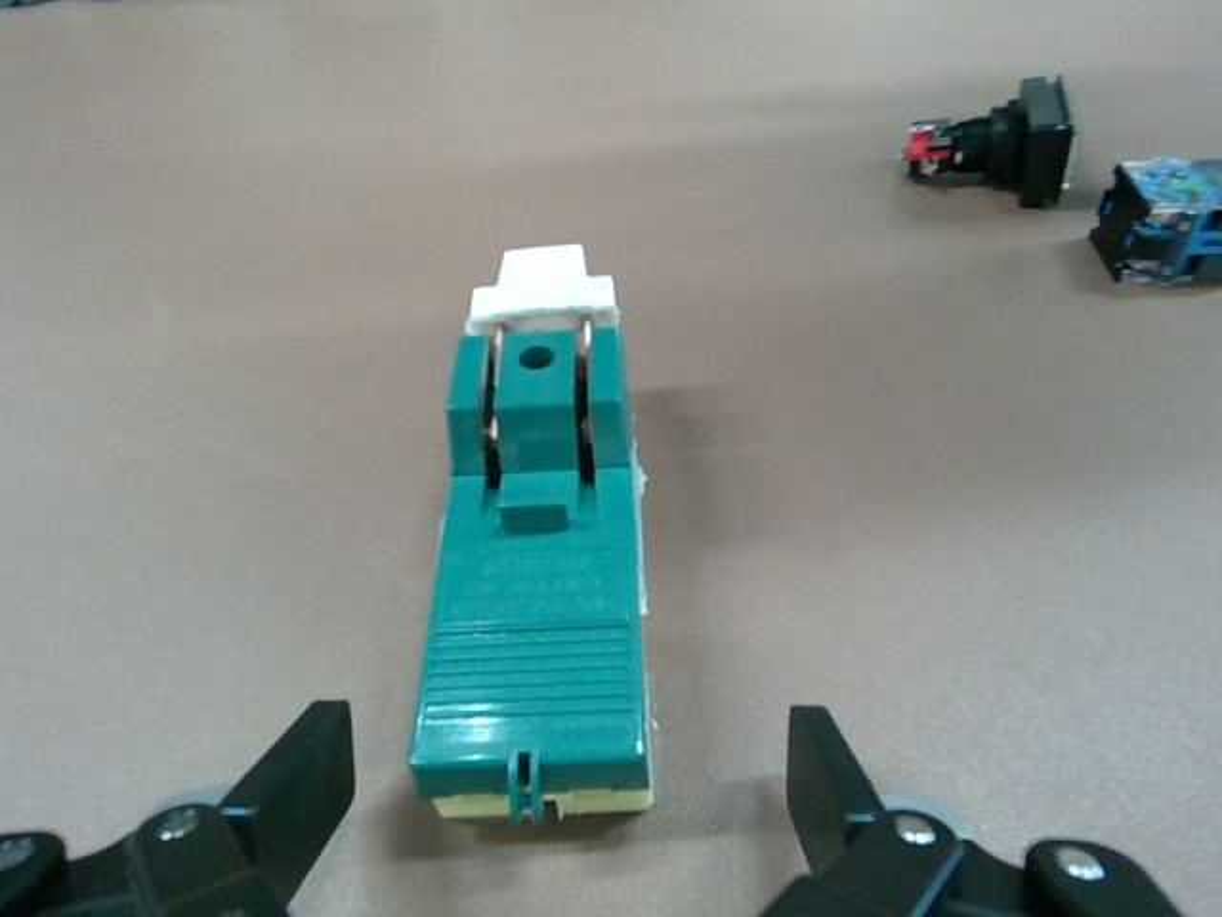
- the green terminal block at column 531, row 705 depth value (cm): 13.8
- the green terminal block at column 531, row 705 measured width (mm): 44
